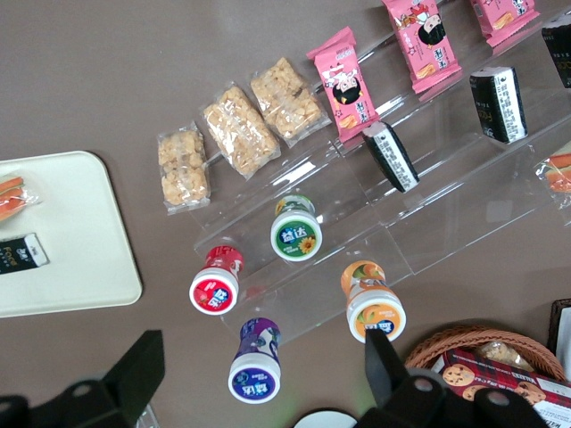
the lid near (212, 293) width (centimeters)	5.3
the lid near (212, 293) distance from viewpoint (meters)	0.395
